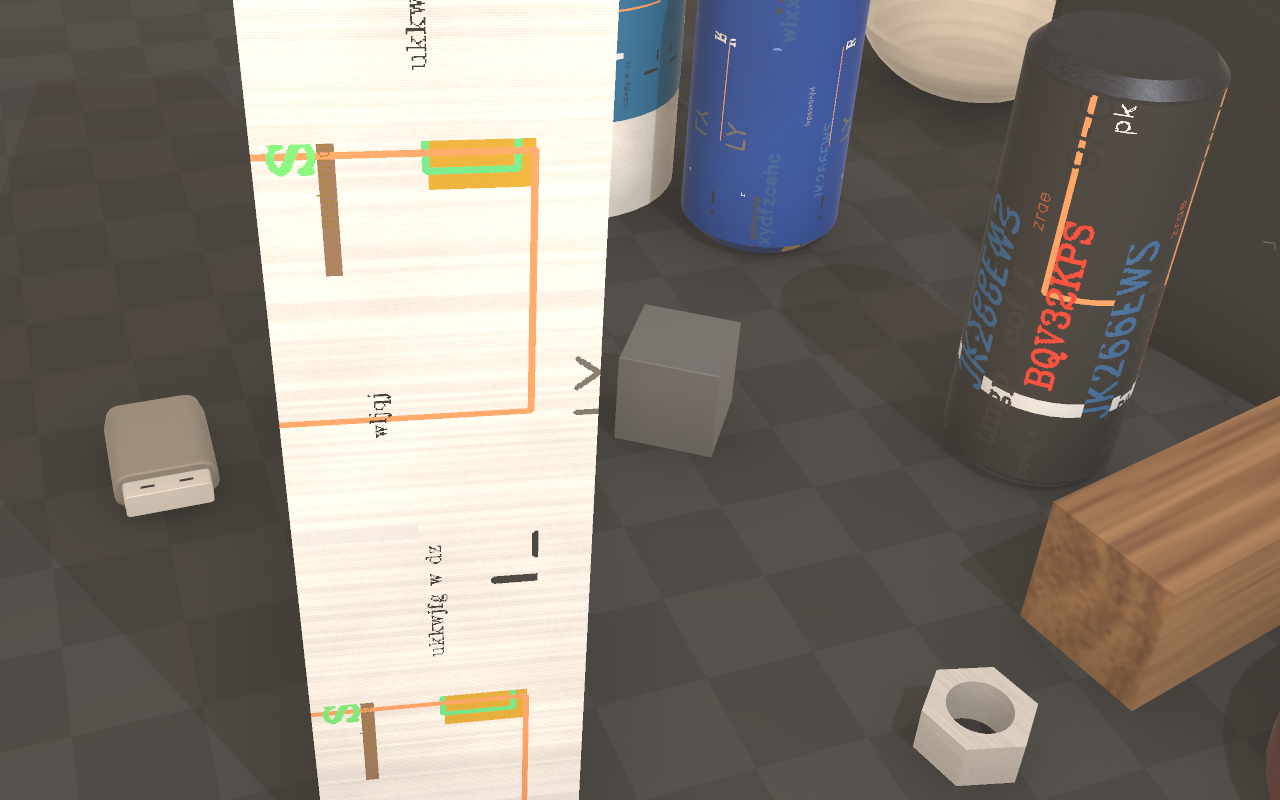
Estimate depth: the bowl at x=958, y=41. 71.8 centimeters.
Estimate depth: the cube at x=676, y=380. 44.9 centimeters.
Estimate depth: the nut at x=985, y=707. 38.0 centimeters.
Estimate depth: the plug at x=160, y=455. 43.0 centimeters.
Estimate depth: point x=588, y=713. 37.8 centimeters.
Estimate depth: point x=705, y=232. 56.1 centimeters.
